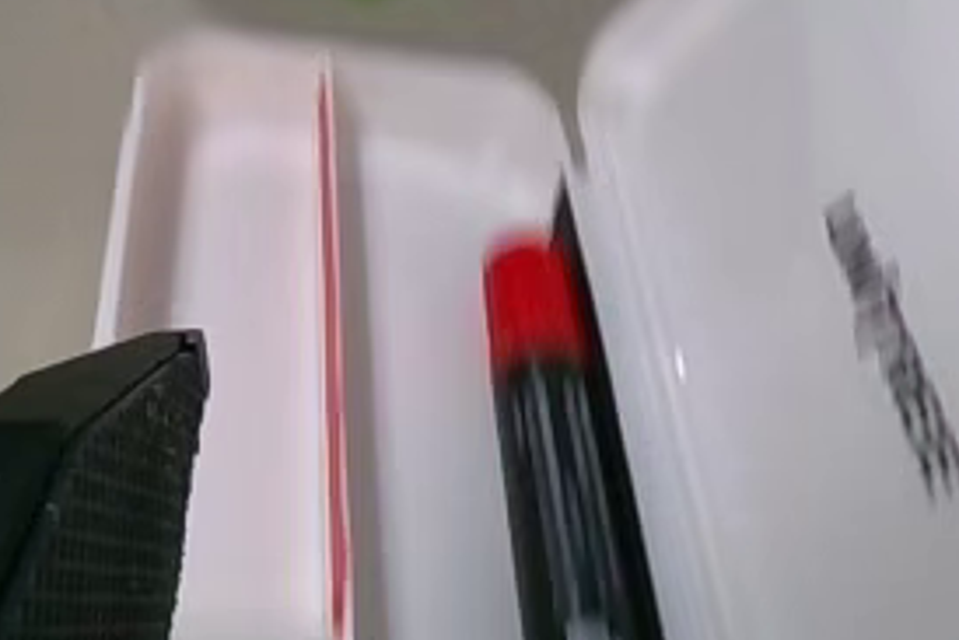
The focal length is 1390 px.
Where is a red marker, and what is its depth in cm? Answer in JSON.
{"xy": [579, 599], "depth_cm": 20.0}
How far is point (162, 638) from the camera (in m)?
0.093
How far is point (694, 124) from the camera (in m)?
0.257
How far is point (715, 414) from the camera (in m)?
0.224
